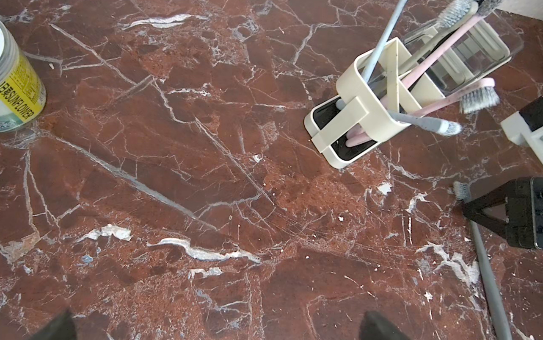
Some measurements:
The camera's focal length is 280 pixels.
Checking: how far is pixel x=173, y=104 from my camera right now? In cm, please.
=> Pixel x=173, y=104 sits about 35 cm away.
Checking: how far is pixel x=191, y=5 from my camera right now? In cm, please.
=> Pixel x=191, y=5 sits about 40 cm away.
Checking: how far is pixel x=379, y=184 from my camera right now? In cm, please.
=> Pixel x=379, y=184 sits about 41 cm away.
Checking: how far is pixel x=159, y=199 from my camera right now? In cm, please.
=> Pixel x=159, y=199 sits about 31 cm away.
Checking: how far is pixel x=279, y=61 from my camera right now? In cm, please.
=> Pixel x=279, y=61 sits about 42 cm away.
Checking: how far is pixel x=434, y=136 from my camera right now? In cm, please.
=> Pixel x=434, y=136 sits about 47 cm away.
